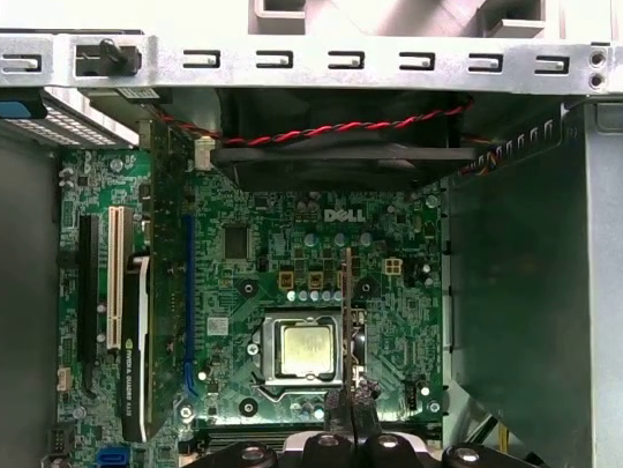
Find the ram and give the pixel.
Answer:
(347, 305)

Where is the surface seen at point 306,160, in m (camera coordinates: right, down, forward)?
(-0.002, -0.025, 0.156)

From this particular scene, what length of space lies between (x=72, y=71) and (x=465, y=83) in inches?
4.75

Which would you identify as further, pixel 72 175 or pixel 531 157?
pixel 72 175

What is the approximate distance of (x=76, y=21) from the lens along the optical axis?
0.31m

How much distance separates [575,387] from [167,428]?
233mm

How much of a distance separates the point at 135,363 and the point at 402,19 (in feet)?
0.89

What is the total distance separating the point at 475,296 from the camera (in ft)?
0.85

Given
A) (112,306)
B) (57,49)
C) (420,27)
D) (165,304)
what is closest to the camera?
(57,49)

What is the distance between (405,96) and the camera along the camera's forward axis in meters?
0.15

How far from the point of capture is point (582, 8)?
1.046ft

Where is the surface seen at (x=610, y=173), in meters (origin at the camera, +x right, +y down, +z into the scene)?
(0.105, -0.021, 0.156)

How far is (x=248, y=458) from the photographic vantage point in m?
0.10

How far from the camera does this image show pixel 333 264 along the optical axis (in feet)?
0.97

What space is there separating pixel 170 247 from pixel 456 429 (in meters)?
0.22

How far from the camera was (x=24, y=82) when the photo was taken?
5.40 inches

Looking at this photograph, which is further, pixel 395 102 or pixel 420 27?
pixel 420 27

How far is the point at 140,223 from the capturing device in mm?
290
